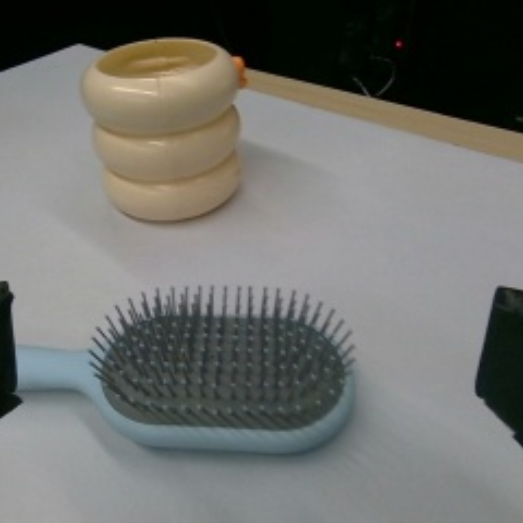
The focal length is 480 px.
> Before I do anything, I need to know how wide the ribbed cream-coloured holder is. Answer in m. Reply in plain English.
0.094 meters wide.
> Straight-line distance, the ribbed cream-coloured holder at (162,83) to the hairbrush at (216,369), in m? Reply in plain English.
About 0.166 meters, straight-line.
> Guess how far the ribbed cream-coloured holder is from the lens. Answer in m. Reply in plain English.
Roughly 0.273 meters.
